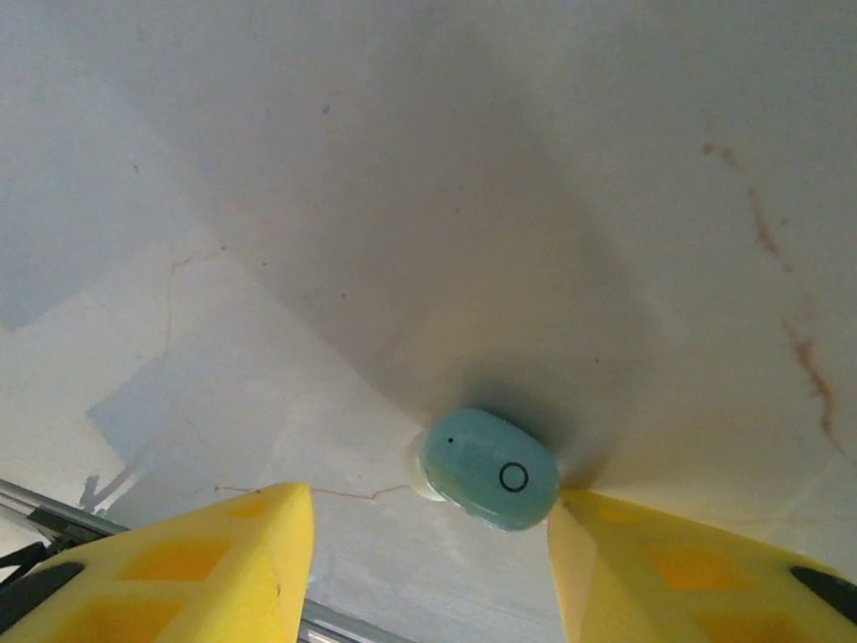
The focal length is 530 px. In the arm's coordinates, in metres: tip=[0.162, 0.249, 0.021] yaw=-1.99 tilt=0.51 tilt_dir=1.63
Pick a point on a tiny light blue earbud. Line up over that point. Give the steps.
Tiny light blue earbud: pixel (480, 461)
Going straight down, the gripper lands at: (442, 494)
Gap right in the image ≈ 0.009 m
Gap up in the image ≈ 0.020 m
Image right, in the arm's axes = (cos(yaw), sin(yaw)) = (cos(-1.99), sin(-1.99)) = (-0.407, -0.913)
Image up, in the arm's axes = (-sin(yaw), cos(yaw)) = (0.913, -0.407)
Move = gap right × image right + gap up × image up = 0.009 × (-0.407, -0.913) + 0.020 × (0.913, -0.407) = (0.015, -0.016) m
New position = tip + move = (0.162, 0.249) + (0.015, -0.016) = (0.177, 0.233) m
Distance to move = √(0.015² + (-0.016)²) = 0.022 m
Lined up to begin with (within 0.02 m)? 0.022 ≥ 0.02, so no
